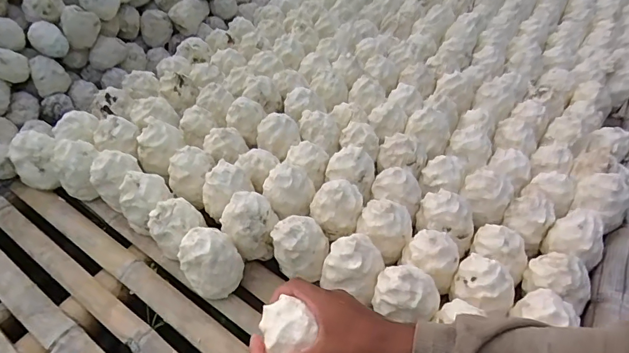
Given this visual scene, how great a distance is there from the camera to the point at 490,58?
103.1 cm

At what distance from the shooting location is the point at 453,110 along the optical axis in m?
0.876

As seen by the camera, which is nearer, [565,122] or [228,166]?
[228,166]

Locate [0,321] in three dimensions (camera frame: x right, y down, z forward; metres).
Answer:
(-0.476, 0.221, 0.631)

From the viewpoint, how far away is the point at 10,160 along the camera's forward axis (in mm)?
756

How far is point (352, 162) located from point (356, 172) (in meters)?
0.019

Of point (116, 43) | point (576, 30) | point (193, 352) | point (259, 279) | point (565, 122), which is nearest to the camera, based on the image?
point (193, 352)

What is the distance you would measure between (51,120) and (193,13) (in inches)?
16.45

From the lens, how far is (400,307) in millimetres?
559

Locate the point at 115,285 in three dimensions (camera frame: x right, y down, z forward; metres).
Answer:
(-0.323, 0.177, 0.675)

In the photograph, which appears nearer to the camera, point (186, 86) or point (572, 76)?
point (186, 86)

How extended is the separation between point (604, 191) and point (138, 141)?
0.803 metres

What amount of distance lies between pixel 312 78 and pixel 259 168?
0.990 ft

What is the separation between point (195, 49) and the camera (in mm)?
1001

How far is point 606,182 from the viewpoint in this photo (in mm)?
670

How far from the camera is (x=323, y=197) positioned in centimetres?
66.9

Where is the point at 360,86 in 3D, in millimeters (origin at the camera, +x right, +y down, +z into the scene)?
(97, -192, 883)

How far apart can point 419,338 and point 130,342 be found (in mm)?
434

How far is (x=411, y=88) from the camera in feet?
2.969

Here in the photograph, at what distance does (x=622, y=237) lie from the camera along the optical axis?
67.0 cm

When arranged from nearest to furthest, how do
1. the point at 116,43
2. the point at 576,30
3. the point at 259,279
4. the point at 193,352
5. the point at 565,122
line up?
the point at 193,352 → the point at 259,279 → the point at 565,122 → the point at 116,43 → the point at 576,30

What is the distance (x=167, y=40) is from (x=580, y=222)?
3.202 ft

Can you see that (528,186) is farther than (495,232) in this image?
Yes
